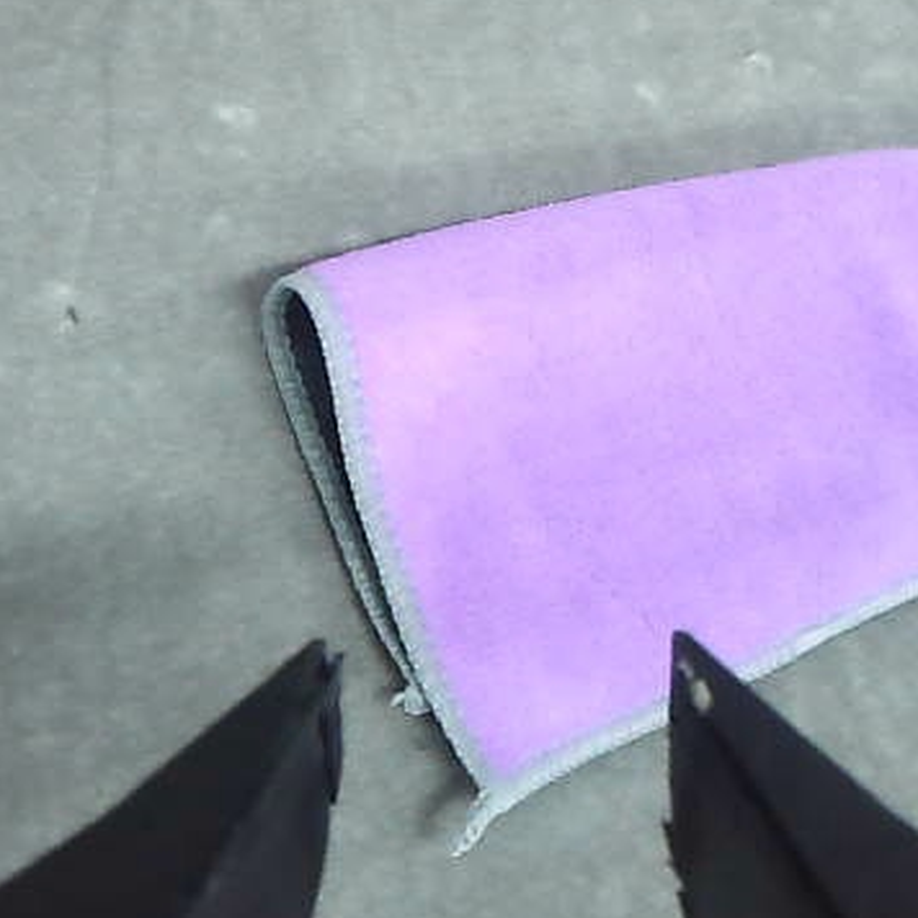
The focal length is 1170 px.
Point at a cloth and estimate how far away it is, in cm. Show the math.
Position in the image: (751, 408)
Edge pixels: (595, 196), (793, 655)
Apparent span = √((793 - 595)² + (655 - 196)²) = 500 px
Real span ≈ 13.2 cm
Distance = focal length · real span / apparent span = 1170 · 13.2 / 500 = 30.9 cm
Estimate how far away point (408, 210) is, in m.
0.31
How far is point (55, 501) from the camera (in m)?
0.25
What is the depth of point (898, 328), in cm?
34.8
